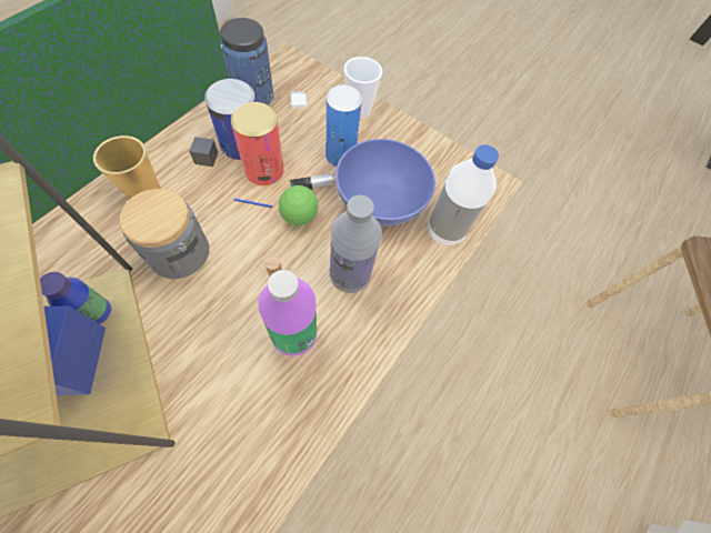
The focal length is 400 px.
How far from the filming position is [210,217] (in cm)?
63.4

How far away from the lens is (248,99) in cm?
60.1

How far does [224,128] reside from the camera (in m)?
0.618

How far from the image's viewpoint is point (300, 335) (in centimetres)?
47.0

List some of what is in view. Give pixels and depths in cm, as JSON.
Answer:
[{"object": "jar", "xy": [248, 56], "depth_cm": 63.7}, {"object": "ball", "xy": [298, 205], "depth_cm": 58.9}, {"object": "bottle", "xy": [74, 295], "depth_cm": 47.6}]

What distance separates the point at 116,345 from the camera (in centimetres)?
52.9

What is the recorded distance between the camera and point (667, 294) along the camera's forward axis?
150.6 cm

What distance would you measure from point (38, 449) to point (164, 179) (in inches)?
16.19

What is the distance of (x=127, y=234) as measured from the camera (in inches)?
19.31

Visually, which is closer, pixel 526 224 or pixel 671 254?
pixel 671 254

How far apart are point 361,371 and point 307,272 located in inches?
6.63

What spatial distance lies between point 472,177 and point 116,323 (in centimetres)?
51.7

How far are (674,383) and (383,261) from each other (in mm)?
1342

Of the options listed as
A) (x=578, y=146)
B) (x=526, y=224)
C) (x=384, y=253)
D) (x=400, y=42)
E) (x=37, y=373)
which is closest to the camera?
(x=37, y=373)

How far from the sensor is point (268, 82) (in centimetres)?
70.4

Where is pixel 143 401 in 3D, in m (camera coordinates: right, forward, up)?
(-0.267, 0.502, -0.171)

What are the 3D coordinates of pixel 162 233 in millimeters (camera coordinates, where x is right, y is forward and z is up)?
(-240, 495, 41)

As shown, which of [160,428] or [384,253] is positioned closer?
[160,428]
